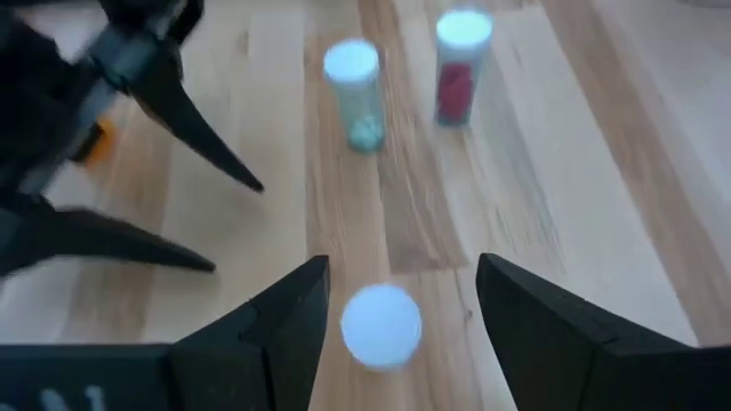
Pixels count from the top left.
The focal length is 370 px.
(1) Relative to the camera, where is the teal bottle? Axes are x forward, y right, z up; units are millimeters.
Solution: (180, -7, 55)
